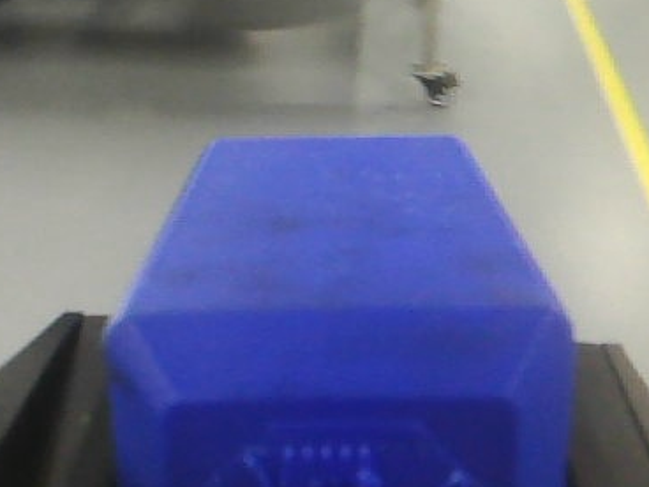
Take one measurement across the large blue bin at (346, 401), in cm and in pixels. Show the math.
True size ≈ 4.4 cm
Opposite edges: (113, 401), (570, 401)
Size in the image = 570 - 113 = 457 px
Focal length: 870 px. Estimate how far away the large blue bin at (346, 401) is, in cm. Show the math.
Distance = focal length * true size / size in the image = 870 * 4.4 / 457 = 8.4 cm
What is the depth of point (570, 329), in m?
0.09
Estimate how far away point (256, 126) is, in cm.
215.4
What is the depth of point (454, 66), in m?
2.41
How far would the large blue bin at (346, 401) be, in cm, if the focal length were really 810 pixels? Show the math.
Distance = focal length * true size / size in the image = 810 * 4.4 / 457 = 7.8 cm
